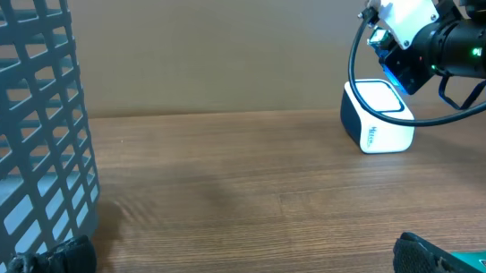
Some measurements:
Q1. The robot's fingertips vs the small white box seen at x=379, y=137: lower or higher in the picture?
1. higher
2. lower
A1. 2

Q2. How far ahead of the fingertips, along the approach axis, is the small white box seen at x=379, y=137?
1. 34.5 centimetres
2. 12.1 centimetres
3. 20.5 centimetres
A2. 1

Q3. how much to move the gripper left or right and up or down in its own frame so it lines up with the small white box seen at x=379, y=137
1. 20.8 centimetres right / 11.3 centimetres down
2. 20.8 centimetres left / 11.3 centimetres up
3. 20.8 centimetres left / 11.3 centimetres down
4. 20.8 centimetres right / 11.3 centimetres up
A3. 1

